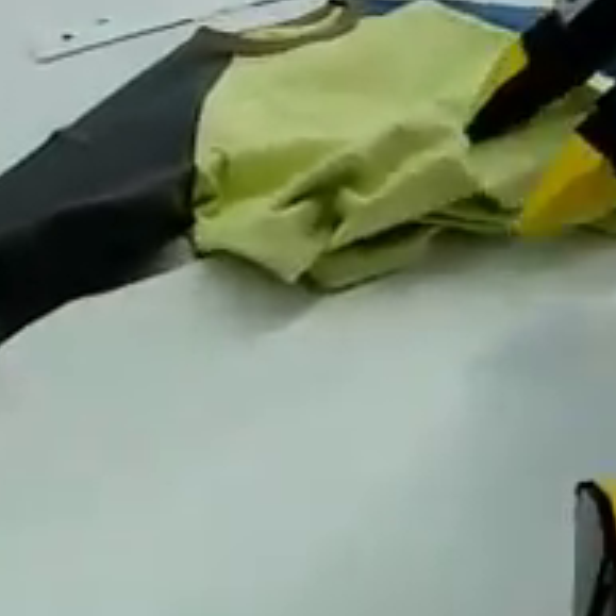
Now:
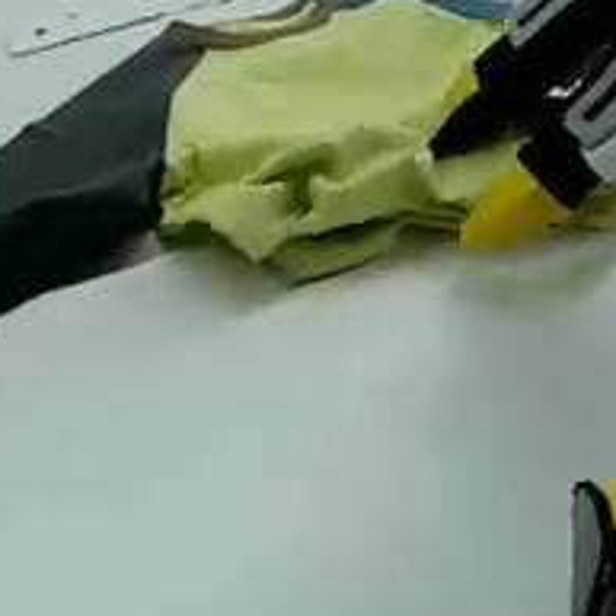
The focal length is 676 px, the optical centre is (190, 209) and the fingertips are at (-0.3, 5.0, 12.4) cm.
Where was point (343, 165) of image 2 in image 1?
[372, 177]
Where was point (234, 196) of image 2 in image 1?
[261, 216]
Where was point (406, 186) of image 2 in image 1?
[442, 185]
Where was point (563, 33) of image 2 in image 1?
[612, 11]
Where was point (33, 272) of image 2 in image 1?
[65, 279]
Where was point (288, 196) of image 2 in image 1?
[317, 214]
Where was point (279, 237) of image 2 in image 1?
[311, 254]
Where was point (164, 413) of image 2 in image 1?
[198, 421]
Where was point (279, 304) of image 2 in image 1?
[312, 312]
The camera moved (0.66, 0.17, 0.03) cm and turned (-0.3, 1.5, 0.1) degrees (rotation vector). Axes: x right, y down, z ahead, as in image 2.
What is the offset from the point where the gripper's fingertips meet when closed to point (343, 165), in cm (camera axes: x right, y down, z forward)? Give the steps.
In image 1: (372, 177)
Lens distortion: too large to triangulate
Estimated depth: about 28.2 cm
Right of the camera = (x - centre x) * depth / focal length = (343 - 190) * 28.2 / 676 = 6.4 cm
Down from the camera = (y - centre y) * depth / focal length = (165 - 209) * 28.2 / 676 = -1.8 cm
From the fingertips = (right, down, depth) - fingertips = (6.4, -1.8, 28.2) - (-0.3, 5.0, 12.4) = (6.7, -6.8, 15.8) cm
Would the fingertips close on that exact spot? no
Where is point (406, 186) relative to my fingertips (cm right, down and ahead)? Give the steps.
In image 1: (442, 185)
Lens distortion: too large to triangulate
Estimated depth: about 27.4 cm
Right of the camera: about 9.1 cm
Down from the camera: about -0.9 cm
From the fingertips = (right, down, depth) - fingertips = (9.1, -0.9, 27.4) - (-0.3, 5.0, 12.4) = (9.4, -5.9, 15.0) cm
Would the fingertips close on that exact spot? no
